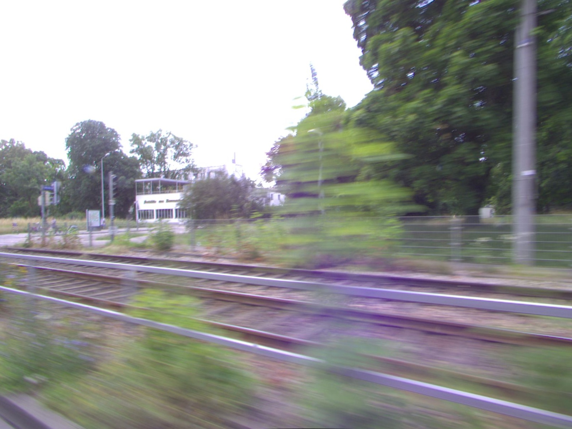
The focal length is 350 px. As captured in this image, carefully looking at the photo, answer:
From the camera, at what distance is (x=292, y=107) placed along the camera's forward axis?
2.02 meters

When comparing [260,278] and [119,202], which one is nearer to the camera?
[260,278]

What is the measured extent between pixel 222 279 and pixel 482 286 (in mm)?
5789

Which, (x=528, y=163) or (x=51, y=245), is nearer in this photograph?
(x=528, y=163)

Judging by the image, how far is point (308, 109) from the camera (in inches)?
82.5

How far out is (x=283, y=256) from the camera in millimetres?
10773

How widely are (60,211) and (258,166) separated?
2764 inches

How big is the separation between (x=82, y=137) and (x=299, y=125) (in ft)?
235

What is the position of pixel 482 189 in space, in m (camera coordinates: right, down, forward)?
(9.42, -1.17, 16.34)

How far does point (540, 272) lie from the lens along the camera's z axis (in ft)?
28.3

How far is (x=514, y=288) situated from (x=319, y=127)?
711cm

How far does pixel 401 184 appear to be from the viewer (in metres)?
14.8

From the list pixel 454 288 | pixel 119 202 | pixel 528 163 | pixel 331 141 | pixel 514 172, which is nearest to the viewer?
pixel 331 141

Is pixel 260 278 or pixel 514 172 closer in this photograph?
pixel 260 278

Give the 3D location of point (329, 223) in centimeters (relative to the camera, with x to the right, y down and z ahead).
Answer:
(25, 5, 196)

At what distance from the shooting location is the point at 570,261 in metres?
9.52

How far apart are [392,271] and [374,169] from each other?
206 inches

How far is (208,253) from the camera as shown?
13532mm

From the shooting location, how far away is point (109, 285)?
8.50 meters

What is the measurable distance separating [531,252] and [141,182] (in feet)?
204

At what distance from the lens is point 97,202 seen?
62.9 meters

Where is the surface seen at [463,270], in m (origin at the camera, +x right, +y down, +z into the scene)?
(4.54, 1.38, 8.71)

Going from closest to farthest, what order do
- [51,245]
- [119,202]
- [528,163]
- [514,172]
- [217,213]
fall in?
[528,163], [514,172], [51,245], [217,213], [119,202]
